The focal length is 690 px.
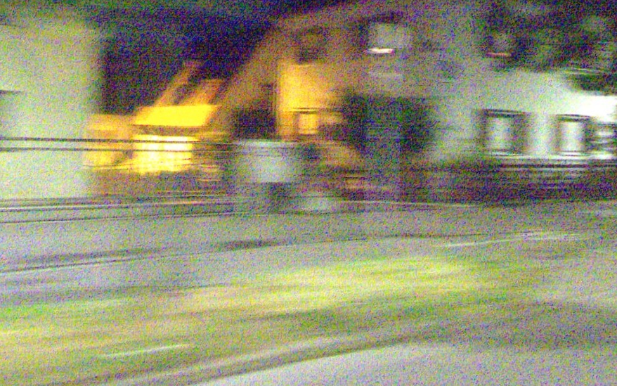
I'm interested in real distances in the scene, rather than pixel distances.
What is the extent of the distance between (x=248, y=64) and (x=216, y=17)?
31137 mm

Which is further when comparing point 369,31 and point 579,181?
point 369,31

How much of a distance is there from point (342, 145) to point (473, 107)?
439 cm

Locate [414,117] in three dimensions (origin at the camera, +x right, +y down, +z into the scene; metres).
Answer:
(2.87, -1.99, 19.02)

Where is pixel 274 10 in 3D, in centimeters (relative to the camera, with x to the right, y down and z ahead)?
(-137, -702, 2722)

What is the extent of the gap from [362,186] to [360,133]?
2.61 meters

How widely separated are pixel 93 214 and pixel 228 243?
9.54ft

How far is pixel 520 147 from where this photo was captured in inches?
923

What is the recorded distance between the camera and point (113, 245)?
8.23 metres

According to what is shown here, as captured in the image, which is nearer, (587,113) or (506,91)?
(506,91)

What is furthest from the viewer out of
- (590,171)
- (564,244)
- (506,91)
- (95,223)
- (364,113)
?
(506,91)

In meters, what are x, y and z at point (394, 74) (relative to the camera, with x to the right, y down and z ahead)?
(2.71, -3.61, 21.92)

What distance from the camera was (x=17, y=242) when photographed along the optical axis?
8045mm

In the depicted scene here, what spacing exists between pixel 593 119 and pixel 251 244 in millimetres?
20495

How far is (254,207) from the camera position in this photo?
11855 mm

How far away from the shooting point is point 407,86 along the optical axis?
21567 mm

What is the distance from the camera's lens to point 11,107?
15.9 meters

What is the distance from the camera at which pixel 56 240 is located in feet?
27.2

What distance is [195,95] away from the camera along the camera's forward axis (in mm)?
36058

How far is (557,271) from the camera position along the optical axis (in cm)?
791

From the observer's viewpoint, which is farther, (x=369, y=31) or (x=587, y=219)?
(x=369, y=31)

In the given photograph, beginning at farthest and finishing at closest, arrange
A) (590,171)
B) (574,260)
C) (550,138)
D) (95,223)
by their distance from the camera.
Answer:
(550,138), (590,171), (95,223), (574,260)

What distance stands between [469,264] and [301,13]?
65.8ft
